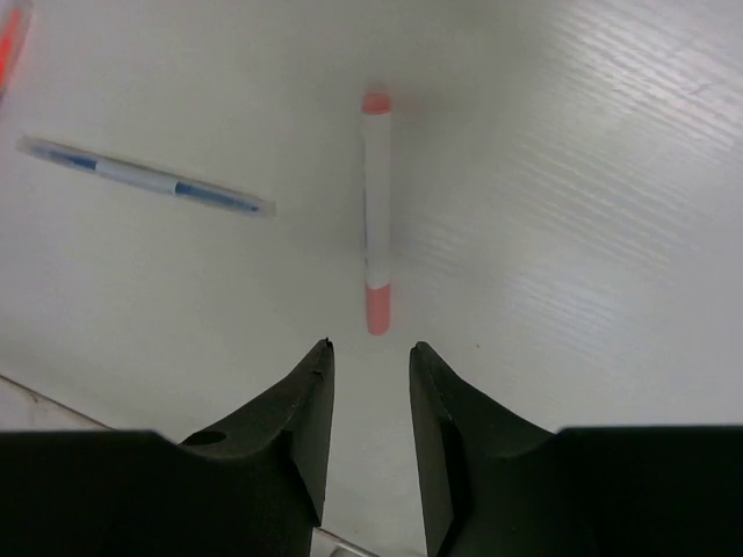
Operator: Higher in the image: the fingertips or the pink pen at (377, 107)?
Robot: The pink pen at (377, 107)
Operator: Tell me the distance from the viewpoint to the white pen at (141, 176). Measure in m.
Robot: 0.248
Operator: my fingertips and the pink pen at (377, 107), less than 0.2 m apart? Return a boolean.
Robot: True
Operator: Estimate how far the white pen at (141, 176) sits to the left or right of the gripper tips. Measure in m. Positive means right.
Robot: -0.127
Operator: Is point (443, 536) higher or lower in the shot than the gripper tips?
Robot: Lower
